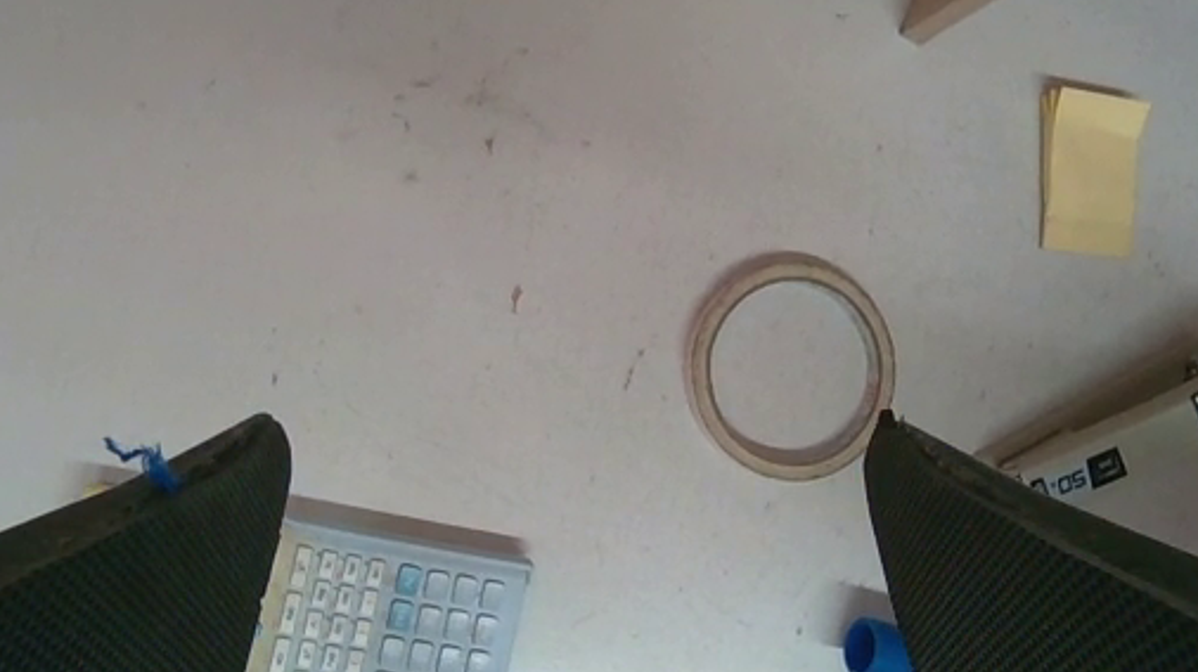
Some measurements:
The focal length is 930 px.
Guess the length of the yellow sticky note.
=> Around 7.6 cm
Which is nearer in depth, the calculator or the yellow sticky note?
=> The calculator
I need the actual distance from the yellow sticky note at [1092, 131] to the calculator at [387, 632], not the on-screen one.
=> Around 38.6 cm
